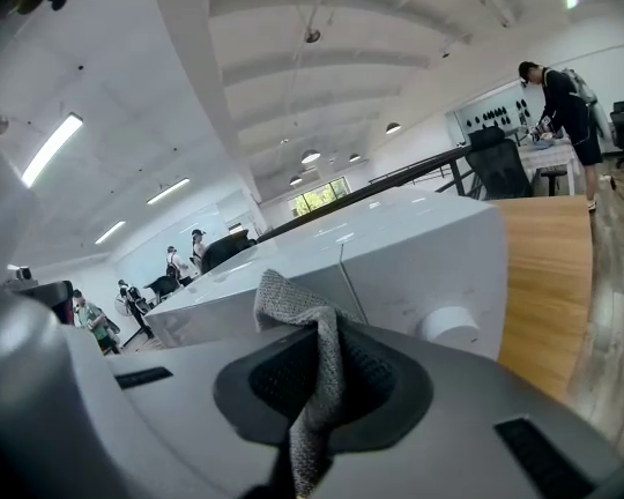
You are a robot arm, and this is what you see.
spatial distance the knob at pixel <450, 328> to the surface at <391, 247> - 6.2 centimetres
relative depth the surface at <357, 198> wrt the knob at pixel <450, 328> - 84.7 centimetres
farther target (the surface at <195, 128>, the surface at <391, 247>) - the surface at <195, 128>
z offset the surface at <199, 151> from the surface at <462, 292> - 375.1 centimetres
the surface at <392, 266> observed depth - 9.9 centimetres
distance camera to the surface at <220, 106> - 116.5 centimetres
